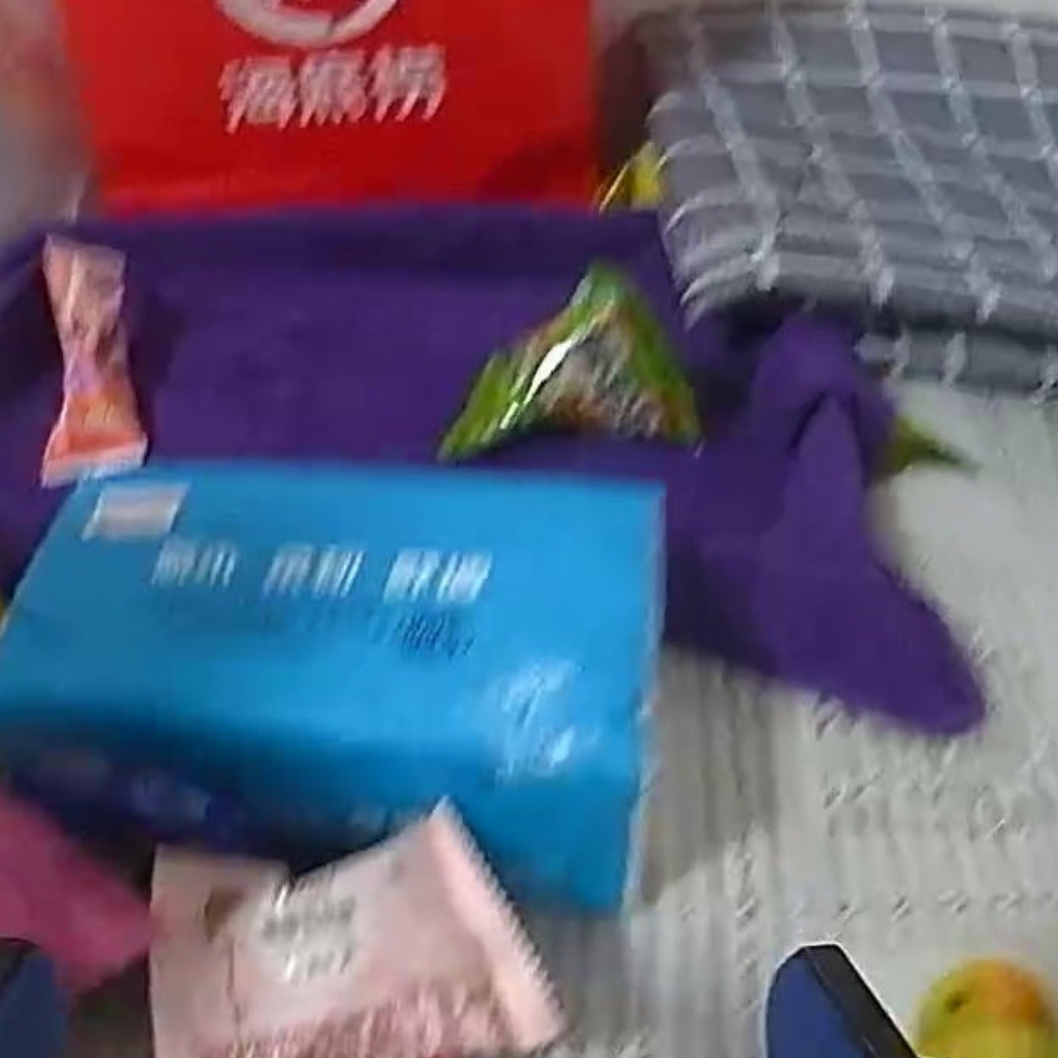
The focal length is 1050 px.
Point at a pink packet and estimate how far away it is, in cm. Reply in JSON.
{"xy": [286, 994], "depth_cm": 19.3}
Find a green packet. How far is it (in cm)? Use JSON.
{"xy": [597, 364], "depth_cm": 32.3}
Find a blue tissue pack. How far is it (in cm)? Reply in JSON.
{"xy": [238, 657], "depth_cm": 22.3}
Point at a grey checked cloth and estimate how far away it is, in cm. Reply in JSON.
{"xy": [1041, 211], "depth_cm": 36.2}
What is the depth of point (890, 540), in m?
0.31
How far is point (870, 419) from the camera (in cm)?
30.0
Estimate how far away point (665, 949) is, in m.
0.23
